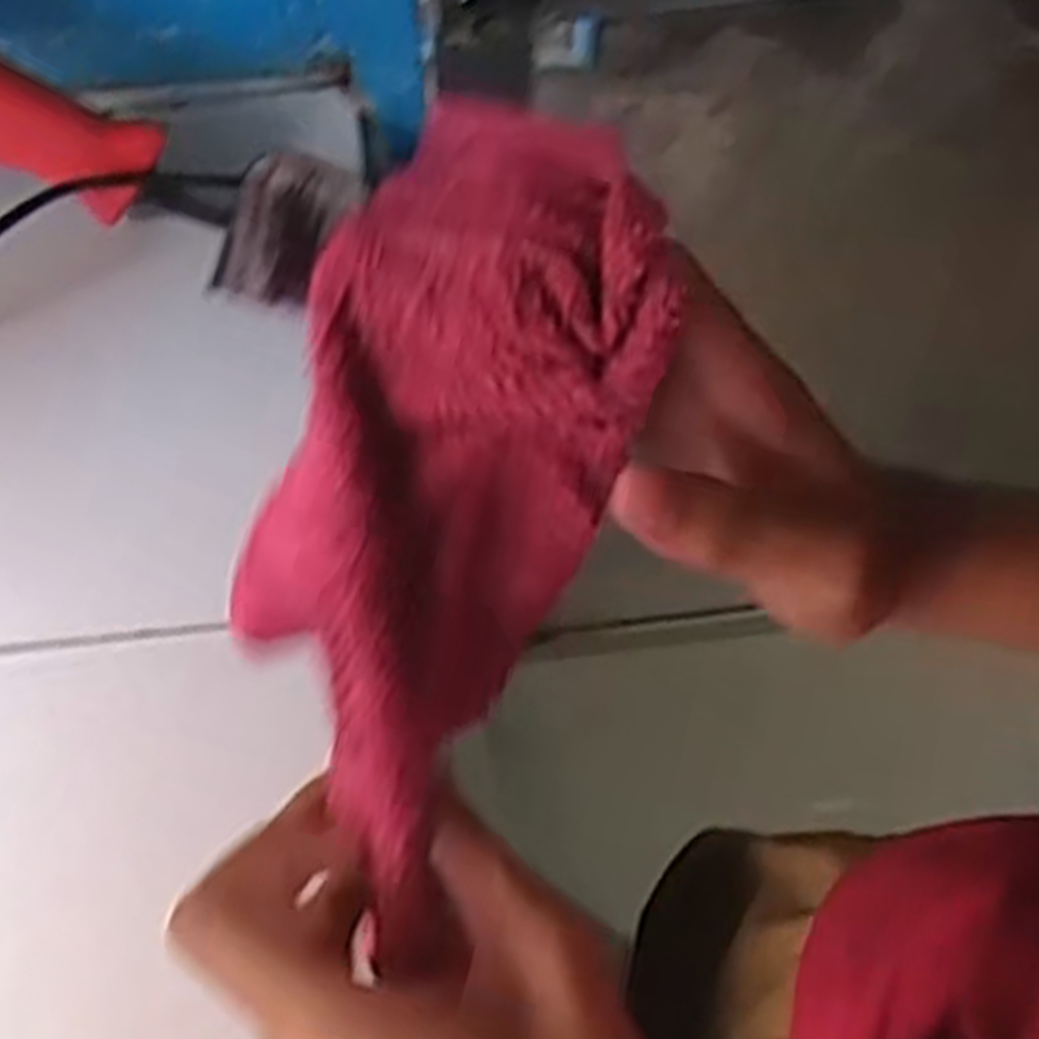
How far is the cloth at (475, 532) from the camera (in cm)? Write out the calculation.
Opposite edges: (653, 193), (375, 971)
Real size ~ 18.9 cm
Size in the image = sqrt((653 - 375)**2 + (971 - 193)**2) = 826 px
Focal length ~ 1360 px
Distance = focal length * real size / size in the image = 1360 * 18.9 / 826 = 31.1 cm
